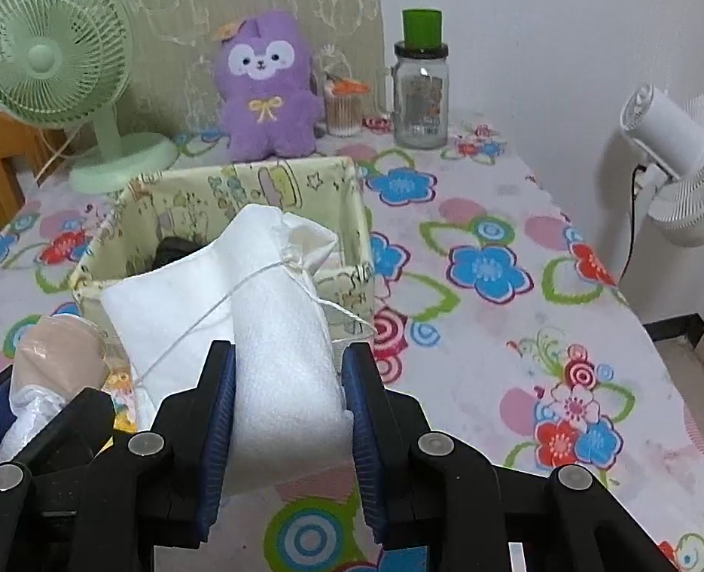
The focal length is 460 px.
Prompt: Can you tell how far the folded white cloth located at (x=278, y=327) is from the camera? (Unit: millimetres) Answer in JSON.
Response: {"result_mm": 120}

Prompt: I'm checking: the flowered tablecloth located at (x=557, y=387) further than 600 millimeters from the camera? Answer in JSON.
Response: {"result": false}

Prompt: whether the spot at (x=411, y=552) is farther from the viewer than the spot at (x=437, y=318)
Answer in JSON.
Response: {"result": false}

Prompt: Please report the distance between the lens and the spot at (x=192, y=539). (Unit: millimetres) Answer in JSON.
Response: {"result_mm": 66}

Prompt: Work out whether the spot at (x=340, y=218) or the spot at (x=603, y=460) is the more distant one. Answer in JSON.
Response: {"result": "spot at (x=340, y=218)"}

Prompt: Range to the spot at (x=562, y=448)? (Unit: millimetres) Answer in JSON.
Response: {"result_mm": 273}

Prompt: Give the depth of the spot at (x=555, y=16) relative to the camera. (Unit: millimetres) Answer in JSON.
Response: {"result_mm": 622}

